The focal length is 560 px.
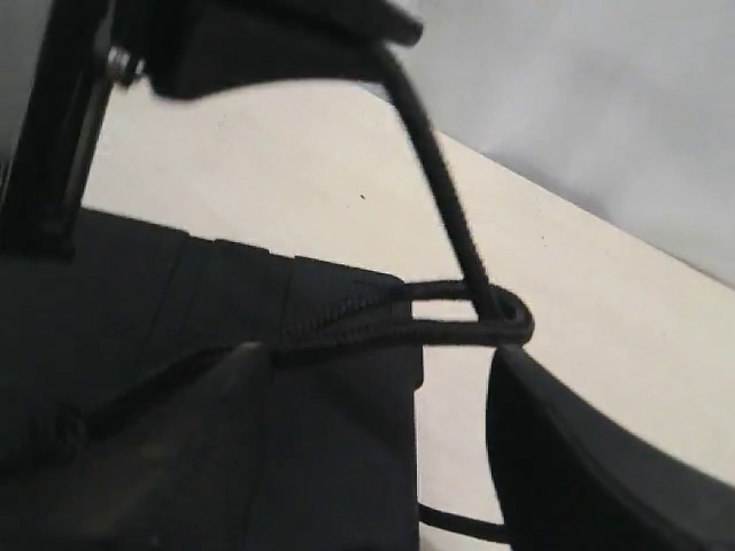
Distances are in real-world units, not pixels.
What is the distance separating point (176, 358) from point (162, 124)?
269 millimetres

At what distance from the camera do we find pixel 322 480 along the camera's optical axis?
20.2 cm

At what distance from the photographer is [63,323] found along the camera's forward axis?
0.213m

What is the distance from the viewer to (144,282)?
0.776 feet

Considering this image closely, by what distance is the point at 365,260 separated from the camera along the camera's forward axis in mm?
375

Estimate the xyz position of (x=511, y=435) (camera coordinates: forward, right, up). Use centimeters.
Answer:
(10.2, 2.6, -3.3)

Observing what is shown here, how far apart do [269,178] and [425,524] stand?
0.250 metres

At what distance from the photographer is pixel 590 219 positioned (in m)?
0.479

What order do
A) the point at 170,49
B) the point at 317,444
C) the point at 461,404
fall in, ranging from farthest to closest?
the point at 461,404
the point at 317,444
the point at 170,49

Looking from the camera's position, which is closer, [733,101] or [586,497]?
[586,497]

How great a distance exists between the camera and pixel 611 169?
48.3 cm

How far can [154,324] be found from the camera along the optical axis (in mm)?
224

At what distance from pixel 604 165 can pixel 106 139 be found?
1.287 feet

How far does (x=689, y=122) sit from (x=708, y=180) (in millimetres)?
51

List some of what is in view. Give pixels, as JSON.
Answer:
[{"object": "black cord", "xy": [458, 333]}]

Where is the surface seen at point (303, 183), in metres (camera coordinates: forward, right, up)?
(0.416, -0.046, 0.051)

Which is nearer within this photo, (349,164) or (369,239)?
(369,239)

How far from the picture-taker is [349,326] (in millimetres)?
250
